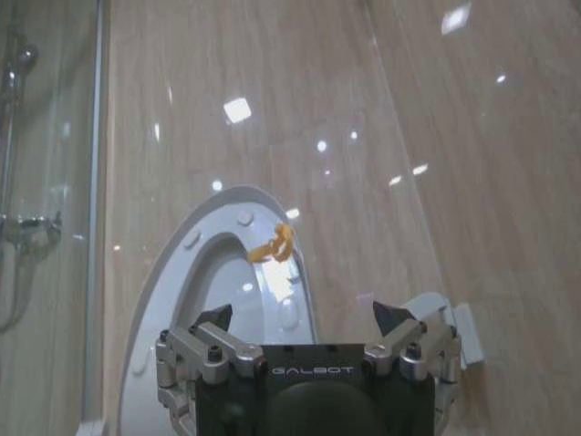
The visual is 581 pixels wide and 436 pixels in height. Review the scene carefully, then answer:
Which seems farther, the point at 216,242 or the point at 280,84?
the point at 280,84

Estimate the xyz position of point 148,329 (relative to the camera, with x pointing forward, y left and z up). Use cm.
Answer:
(59.8, 28.8, -16.9)

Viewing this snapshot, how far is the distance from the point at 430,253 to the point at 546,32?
578 millimetres

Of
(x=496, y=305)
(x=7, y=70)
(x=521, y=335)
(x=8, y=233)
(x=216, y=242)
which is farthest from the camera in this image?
(x=7, y=70)

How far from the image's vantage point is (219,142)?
1049 millimetres

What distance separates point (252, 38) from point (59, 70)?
880mm

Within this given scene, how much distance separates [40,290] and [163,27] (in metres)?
0.881

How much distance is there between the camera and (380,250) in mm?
839

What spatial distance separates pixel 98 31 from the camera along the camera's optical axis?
4.234 feet

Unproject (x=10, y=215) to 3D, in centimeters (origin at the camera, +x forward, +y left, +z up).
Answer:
(110.7, 104.5, 0.6)

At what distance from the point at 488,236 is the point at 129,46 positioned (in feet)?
4.606

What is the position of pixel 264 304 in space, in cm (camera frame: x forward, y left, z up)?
(52.2, 4.5, -11.3)

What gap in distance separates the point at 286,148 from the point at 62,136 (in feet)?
3.094

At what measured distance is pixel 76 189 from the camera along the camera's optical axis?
1.121 meters

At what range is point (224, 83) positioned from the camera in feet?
3.609

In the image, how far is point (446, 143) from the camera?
56.1 centimetres

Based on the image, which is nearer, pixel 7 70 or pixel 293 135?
pixel 293 135

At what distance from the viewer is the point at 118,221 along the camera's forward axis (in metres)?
1.079

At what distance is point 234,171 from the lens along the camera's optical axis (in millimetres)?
1007

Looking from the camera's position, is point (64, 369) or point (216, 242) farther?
point (64, 369)

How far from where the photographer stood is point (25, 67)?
1.338 metres

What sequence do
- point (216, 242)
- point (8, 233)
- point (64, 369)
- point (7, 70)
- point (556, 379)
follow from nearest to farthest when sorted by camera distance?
point (556, 379) → point (216, 242) → point (64, 369) → point (8, 233) → point (7, 70)

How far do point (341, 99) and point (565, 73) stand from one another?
743 mm
